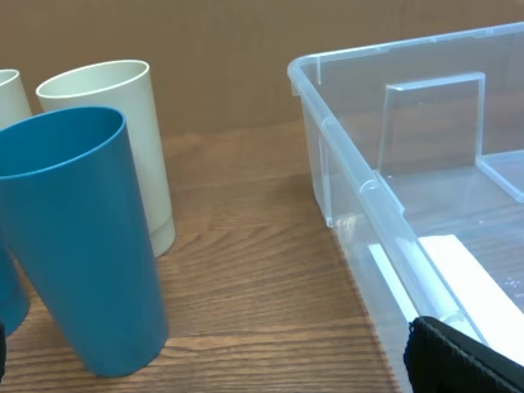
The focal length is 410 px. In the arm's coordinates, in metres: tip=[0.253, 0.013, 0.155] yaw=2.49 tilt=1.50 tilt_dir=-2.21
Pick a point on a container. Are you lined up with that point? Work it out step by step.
Container: pixel (458, 119)
Spot straight below the gripper: below the picture
Gap right in the picture ≈ 0.229 m
Gap up in the picture ≈ 0.313 m
Picture right, in the arm's axes = (cos(yaw), sin(yaw)) = (cos(2.49), sin(2.49)) = (-0.795, 0.606)
Picture up, in the arm's axes = (-sin(yaw), cos(yaw)) = (-0.606, -0.795)
Move = gap right · picture right + gap up · picture up = 0.229 · (-0.795, 0.606) + 0.313 · (-0.606, -0.795) = (-0.372, -0.110) m
Target = tip + move = (0.253, 0.013) + (-0.372, -0.110) = (-0.119, -0.097) m
Length of the move = √((-0.372)² + (-0.110)²) = 0.388 m
Lined up (within 0.02 m)? 0.388 ≥ 0.02, so no
